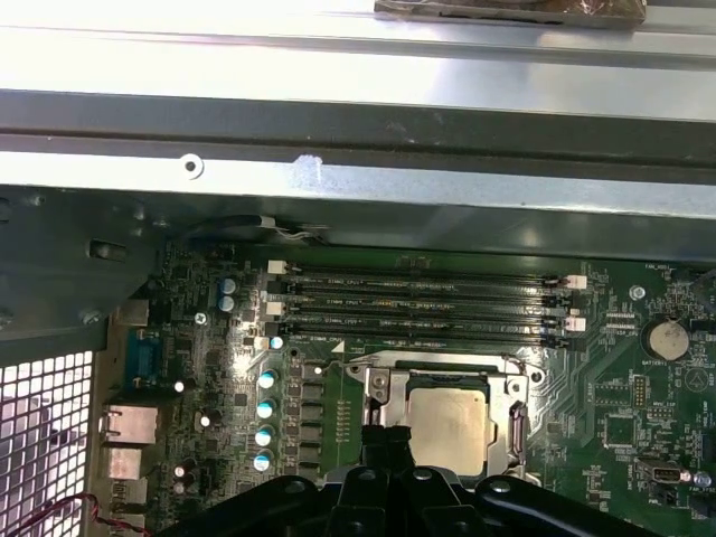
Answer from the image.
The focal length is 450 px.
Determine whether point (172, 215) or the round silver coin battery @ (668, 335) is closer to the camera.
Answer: point (172, 215)
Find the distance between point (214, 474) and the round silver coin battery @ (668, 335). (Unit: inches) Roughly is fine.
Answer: ~10 in
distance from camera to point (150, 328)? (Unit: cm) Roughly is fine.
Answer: ~23 cm
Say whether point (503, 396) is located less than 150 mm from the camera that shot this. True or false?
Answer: false
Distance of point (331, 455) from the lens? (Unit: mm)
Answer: ~228 mm
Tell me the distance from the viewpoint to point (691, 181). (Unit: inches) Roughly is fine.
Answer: ~3 in
